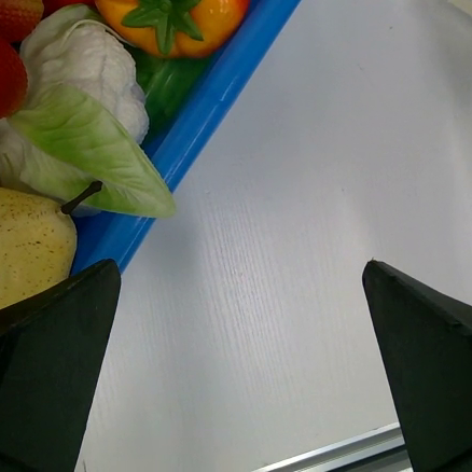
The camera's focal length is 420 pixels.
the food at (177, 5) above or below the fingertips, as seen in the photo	above
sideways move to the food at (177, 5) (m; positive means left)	+0.03
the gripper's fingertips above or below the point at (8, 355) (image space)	above
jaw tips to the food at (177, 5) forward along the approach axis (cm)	13
